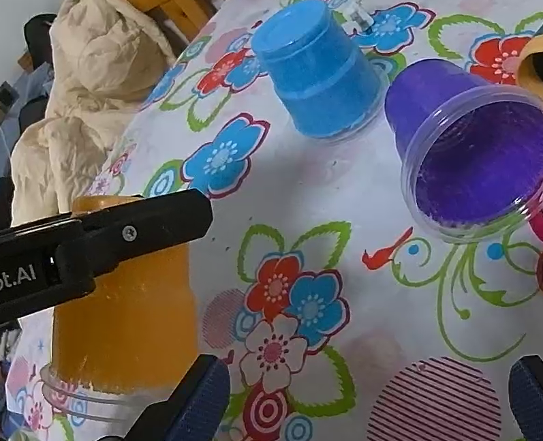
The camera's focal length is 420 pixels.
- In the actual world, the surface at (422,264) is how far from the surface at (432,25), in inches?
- 8.5 inches
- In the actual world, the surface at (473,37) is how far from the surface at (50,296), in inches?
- 12.0 inches
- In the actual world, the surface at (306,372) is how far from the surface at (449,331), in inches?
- 2.9 inches
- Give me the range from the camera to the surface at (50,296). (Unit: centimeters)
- 9.4 centimeters
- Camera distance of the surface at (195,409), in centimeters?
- 9.5 centimeters
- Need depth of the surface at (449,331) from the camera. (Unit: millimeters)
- 169 millimeters
